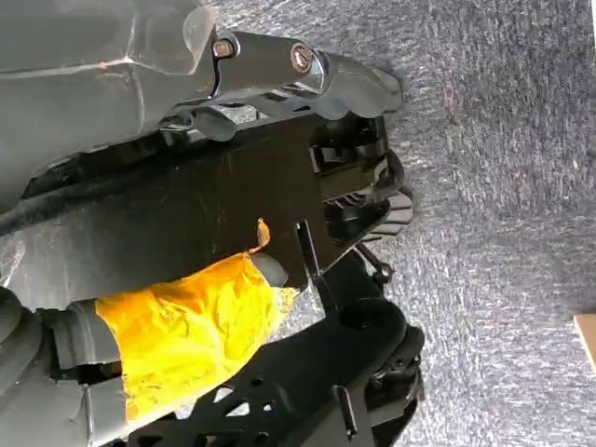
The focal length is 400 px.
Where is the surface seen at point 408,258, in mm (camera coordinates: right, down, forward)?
(113, 36, 419)

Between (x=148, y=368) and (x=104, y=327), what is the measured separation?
0.01 metres

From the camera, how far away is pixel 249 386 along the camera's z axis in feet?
0.70

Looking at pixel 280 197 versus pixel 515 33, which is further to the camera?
pixel 515 33

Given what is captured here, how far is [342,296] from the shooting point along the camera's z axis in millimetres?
268

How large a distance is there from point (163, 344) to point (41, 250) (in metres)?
0.05

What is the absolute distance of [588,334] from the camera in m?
0.35

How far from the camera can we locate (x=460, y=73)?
13.36 inches

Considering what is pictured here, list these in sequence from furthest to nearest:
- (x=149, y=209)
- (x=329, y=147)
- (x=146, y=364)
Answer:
1. (x=329, y=147)
2. (x=149, y=209)
3. (x=146, y=364)

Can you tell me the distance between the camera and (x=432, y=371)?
429 mm

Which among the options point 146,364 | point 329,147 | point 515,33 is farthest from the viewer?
point 515,33

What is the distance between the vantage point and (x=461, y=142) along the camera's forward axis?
14.28 inches

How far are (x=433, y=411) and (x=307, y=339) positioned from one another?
277 millimetres

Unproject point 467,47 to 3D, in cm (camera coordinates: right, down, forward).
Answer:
(13.6, -14.1, 33.0)

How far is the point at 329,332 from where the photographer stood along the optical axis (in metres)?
0.24

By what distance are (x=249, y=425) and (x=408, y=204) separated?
0.27m

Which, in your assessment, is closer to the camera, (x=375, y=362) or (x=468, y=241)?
(x=375, y=362)

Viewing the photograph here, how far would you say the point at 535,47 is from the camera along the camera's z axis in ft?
1.03

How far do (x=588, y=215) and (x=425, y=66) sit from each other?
0.19m

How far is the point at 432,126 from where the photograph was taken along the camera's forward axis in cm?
36.6

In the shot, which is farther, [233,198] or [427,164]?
[427,164]

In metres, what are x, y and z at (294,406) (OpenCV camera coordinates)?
(-0.002, 0.091, 0.197)

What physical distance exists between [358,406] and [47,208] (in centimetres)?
17.1
